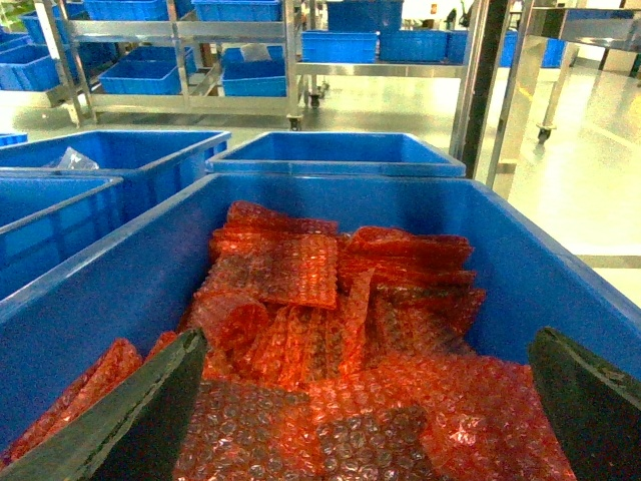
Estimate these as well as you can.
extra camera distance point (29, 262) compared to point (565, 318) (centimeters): 9.9
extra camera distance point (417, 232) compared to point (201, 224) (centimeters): 9.2
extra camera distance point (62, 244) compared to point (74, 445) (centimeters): 34.3
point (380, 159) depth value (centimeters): 95.9
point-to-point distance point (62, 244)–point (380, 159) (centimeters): 71.1
